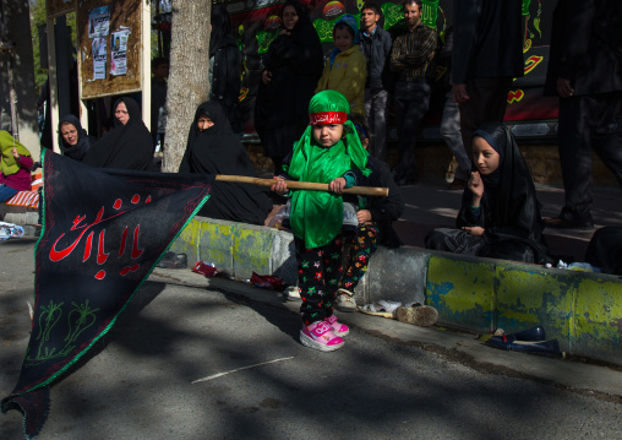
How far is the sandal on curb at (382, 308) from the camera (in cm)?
435.5
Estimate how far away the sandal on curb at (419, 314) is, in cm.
410.2
